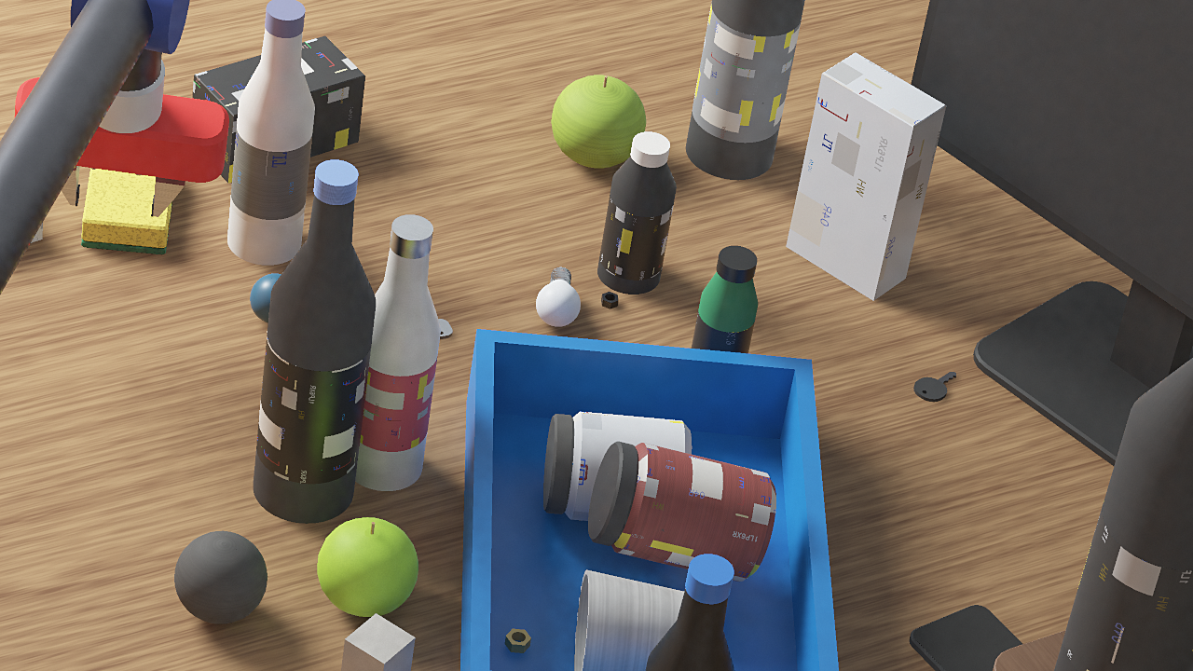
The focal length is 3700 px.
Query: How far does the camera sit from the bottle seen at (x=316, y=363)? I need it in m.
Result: 2.65 m
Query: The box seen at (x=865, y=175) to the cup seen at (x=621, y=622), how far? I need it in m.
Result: 0.54 m
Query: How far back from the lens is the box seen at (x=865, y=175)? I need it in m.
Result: 2.99 m
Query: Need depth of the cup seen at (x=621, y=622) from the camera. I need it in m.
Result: 2.60 m
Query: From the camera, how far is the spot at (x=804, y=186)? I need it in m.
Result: 3.04 m
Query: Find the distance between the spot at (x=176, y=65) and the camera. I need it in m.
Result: 3.17 m
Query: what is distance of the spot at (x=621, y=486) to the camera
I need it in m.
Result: 2.65 m
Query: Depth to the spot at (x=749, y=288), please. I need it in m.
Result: 2.84 m
